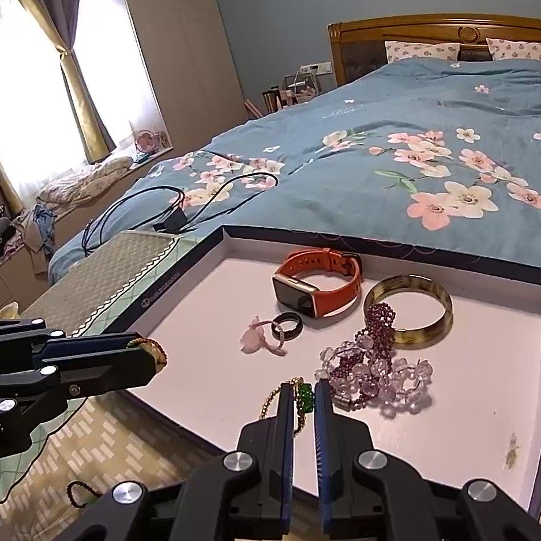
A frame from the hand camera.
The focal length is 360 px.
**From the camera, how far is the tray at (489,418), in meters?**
0.169m.

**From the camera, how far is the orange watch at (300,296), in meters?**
0.252m.

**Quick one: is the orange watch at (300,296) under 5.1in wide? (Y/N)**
Y.

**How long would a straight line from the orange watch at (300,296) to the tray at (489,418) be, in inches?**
5.9in.

